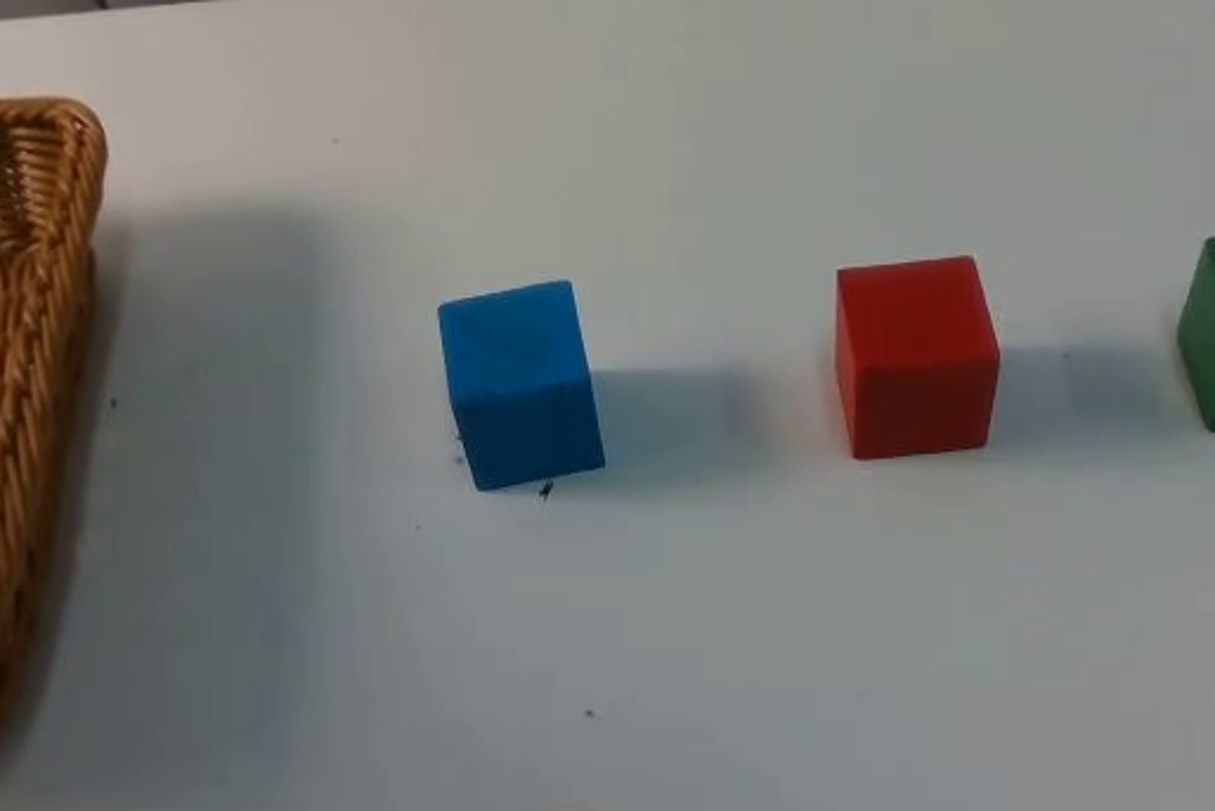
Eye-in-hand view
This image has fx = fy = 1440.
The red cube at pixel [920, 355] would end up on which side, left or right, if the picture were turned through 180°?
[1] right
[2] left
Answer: 2
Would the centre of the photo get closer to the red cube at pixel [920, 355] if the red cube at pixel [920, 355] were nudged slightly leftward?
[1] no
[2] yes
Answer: 2
